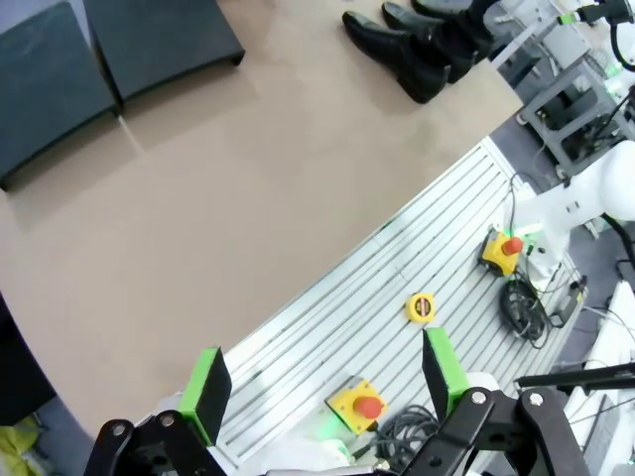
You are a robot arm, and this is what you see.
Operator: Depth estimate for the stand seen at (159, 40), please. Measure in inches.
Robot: Roughly 18.1 inches.
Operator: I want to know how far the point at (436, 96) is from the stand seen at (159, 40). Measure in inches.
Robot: About 22.5 inches apart.
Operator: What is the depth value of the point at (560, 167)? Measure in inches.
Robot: The point at (560, 167) sits about 90.3 inches away.
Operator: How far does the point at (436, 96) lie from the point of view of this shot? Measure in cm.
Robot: That's 72.4 centimeters.
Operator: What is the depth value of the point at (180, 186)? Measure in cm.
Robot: About 49.5 centimeters from the camera.
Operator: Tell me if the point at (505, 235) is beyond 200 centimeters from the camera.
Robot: Nope.
